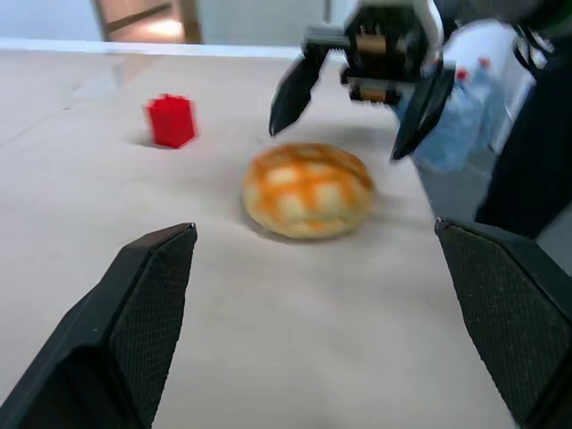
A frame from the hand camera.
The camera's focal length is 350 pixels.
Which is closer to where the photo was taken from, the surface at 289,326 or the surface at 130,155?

surface at 289,326

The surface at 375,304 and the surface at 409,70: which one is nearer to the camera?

surface at 375,304

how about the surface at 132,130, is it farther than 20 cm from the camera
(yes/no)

yes

